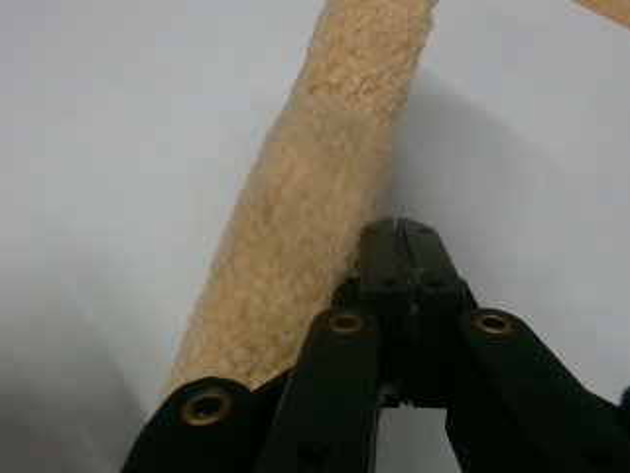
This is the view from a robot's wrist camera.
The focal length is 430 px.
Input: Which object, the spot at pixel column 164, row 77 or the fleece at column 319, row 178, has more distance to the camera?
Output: The spot at pixel column 164, row 77
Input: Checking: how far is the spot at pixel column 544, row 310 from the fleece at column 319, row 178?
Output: About 14.4 cm
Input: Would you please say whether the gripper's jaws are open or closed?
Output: Closed, or very nearly so
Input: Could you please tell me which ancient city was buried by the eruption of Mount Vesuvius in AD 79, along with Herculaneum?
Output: Pompeii was buried by that eruption along with Herculaneum.
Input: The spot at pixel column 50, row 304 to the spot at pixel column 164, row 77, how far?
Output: About 15.5 cm
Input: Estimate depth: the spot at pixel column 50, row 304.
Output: About 22.0 cm
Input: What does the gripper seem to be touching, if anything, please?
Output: A fuzzy beige roll, it seems
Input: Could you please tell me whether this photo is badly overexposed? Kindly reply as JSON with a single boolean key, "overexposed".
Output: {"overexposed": false}
